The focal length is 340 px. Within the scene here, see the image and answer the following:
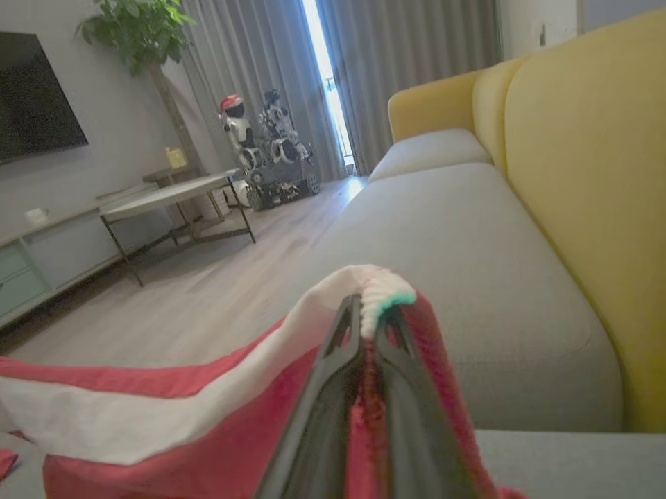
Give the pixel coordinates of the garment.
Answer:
[129,409]

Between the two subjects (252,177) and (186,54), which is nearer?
(252,177)

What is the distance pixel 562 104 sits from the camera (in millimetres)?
599

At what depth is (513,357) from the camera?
1.282 feet

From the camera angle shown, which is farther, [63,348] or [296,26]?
[296,26]

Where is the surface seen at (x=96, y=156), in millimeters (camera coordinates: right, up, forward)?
(-1761, 690, 2730)

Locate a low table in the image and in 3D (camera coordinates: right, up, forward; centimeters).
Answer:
[171, 198], at (-87.9, 27.3, 197.0)

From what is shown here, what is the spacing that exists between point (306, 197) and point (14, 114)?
2031mm

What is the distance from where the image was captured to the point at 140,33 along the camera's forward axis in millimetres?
2847

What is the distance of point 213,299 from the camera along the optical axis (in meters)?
1.663

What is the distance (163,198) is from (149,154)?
142.1 cm

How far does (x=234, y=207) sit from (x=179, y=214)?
0.772m

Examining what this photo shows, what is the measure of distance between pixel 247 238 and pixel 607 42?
2.312m

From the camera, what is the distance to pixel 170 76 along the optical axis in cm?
345.2

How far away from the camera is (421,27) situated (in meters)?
3.057

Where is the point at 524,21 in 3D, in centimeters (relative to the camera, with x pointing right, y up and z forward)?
(113.9, 136.3, 200.6)

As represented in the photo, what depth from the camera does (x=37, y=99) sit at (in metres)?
2.384

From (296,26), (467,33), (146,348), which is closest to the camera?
(146,348)

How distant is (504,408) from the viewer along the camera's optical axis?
386 mm
